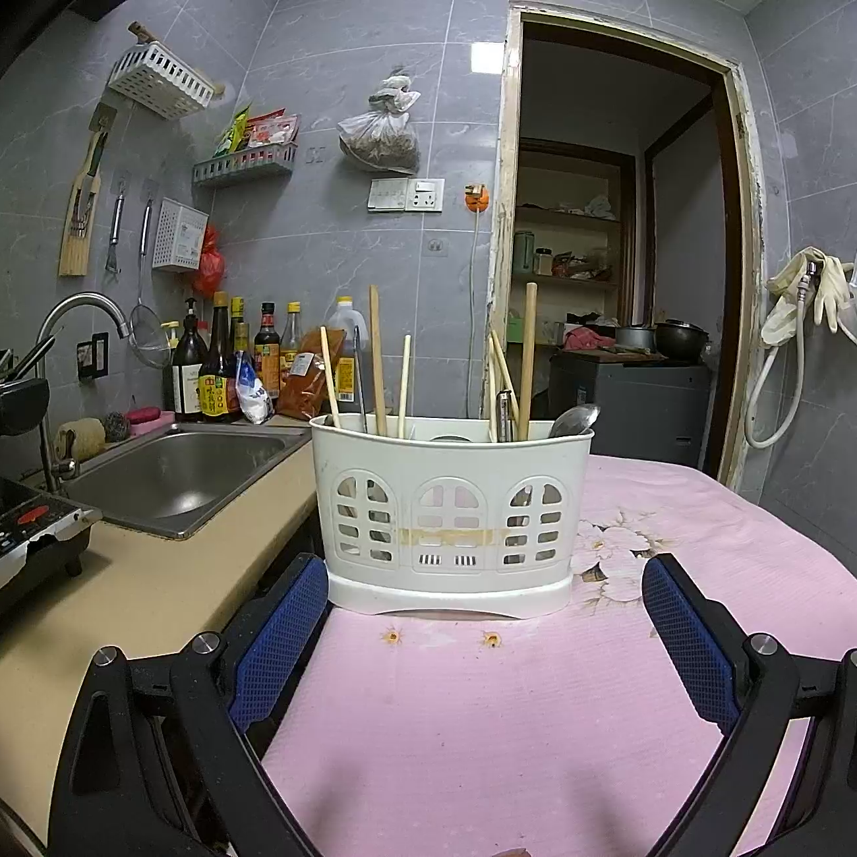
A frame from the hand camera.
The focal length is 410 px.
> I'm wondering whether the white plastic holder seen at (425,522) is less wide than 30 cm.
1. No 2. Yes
2
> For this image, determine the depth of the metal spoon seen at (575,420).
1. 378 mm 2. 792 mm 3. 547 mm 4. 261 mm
4
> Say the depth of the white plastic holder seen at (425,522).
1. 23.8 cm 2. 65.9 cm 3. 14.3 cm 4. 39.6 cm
1
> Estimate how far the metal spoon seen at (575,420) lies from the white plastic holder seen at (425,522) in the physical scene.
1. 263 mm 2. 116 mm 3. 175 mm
2
